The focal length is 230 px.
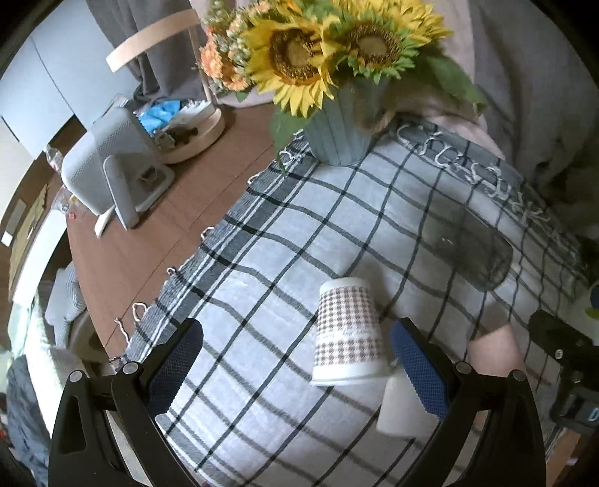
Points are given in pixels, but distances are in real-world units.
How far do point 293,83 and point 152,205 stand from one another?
1.141 feet

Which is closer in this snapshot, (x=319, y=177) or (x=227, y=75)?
(x=227, y=75)

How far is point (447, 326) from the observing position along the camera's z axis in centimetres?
21.5

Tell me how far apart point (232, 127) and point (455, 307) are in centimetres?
52.2

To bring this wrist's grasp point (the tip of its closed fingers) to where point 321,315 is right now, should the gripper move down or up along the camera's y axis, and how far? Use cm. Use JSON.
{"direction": "down", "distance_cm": 2.2}

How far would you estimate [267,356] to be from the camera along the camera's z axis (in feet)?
0.76

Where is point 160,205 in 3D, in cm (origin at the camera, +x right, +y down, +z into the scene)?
(-25.0, -8.9, 36.7)

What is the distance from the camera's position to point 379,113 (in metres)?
0.24

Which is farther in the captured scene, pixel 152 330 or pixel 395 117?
pixel 395 117

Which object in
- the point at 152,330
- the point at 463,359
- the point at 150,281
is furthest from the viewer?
the point at 150,281

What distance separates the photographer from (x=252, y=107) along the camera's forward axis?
471 millimetres

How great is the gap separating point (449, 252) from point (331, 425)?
9.88 inches

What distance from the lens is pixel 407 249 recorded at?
10.35 inches

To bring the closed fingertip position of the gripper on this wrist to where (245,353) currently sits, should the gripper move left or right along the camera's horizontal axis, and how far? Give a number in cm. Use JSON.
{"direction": "left", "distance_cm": 5.6}

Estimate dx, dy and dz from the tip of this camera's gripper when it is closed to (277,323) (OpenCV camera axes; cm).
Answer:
(-2.0, 4.4, 11.7)

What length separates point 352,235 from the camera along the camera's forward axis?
282 millimetres

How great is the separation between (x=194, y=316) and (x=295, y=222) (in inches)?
7.04

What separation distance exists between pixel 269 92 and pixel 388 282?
487 millimetres

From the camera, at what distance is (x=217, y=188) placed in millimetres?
359

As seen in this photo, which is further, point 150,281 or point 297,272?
point 150,281

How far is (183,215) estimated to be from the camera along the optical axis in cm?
34.5

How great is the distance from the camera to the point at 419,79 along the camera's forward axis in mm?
232

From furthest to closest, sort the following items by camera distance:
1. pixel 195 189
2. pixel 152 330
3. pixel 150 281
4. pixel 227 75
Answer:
pixel 195 189
pixel 150 281
pixel 152 330
pixel 227 75

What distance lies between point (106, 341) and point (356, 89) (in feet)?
1.64

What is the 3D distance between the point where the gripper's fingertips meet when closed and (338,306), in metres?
0.07

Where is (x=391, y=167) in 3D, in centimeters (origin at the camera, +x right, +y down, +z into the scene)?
(15.0, -13.5, 32.2)

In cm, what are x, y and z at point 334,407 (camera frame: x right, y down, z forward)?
(4.0, 16.1, 20.0)
